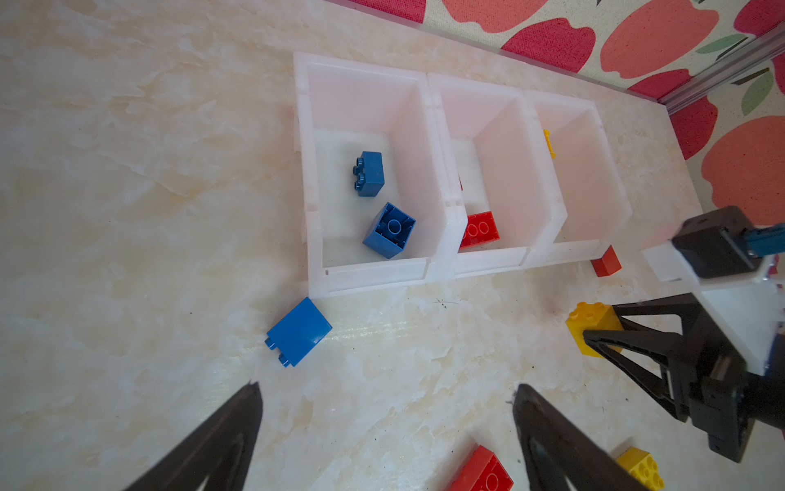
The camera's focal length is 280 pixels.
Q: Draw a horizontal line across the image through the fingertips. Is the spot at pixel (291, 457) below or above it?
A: Below
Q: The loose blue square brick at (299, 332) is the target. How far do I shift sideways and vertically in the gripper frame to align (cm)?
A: 6.5 cm left and 6.8 cm down
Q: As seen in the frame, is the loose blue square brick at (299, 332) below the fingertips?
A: No
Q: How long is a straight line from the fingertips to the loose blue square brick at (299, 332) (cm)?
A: Around 13.7 cm
